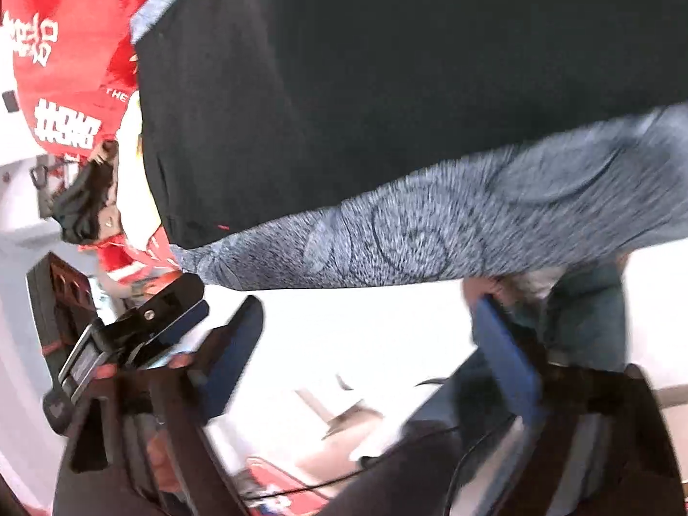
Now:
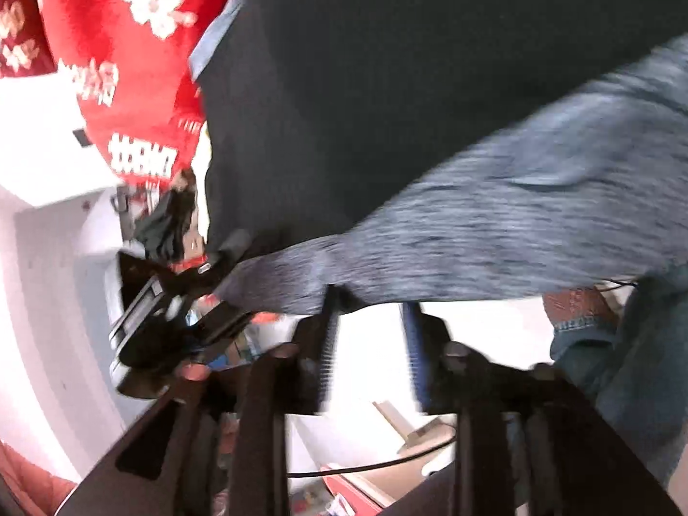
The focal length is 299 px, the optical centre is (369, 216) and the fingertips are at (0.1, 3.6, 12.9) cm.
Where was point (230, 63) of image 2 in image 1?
[181, 30]
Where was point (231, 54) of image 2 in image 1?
[184, 21]
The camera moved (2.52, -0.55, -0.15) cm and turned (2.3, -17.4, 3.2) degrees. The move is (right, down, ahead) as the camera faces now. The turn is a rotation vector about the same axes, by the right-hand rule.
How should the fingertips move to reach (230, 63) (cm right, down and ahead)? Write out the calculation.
Same point in image 1: (181, 30)
Lens distortion: too large to triangulate
Depth ~ 23.3 cm
Right of the camera ~ -13.2 cm
Down from the camera ~ -14.5 cm
From the fingertips = (right, down, depth) - fingertips = (-13.2, -14.5, 23.3) - (0.1, 3.6, 12.9) = (-13.3, -18.1, 10.4) cm
Would closing now pinch that exact spot? no
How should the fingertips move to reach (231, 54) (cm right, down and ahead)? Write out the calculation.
Same point in image 1: (184, 21)
Lens distortion: too large to triangulate
Depth ~ 23.3 cm
Right of the camera ~ -13.2 cm
Down from the camera ~ -15.4 cm
From the fingertips = (right, down, depth) - fingertips = (-13.2, -15.4, 23.3) - (0.1, 3.6, 12.9) = (-13.3, -19.0, 10.4) cm
Would closing now pinch that exact spot? no
